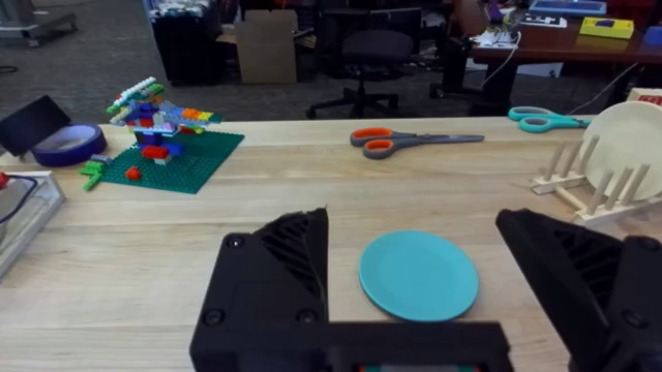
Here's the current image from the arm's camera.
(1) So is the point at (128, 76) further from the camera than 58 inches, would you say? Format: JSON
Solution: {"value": true}
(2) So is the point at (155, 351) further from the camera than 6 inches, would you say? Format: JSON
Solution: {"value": true}
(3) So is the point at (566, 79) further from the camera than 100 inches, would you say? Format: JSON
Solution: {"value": true}
